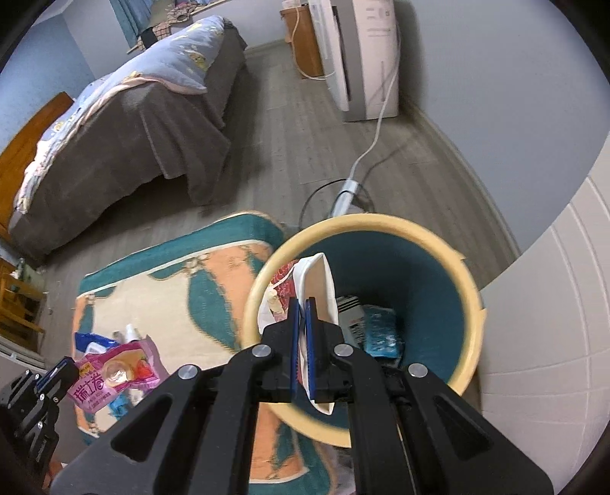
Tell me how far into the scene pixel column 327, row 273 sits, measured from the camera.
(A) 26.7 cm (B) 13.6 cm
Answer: B
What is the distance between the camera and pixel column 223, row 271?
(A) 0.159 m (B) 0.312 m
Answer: B
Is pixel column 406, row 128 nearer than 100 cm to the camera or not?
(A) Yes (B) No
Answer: A
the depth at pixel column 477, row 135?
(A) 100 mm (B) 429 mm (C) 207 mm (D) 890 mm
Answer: B
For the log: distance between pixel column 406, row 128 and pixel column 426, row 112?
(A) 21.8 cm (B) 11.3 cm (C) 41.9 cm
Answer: B
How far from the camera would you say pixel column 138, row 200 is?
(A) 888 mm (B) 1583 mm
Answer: A
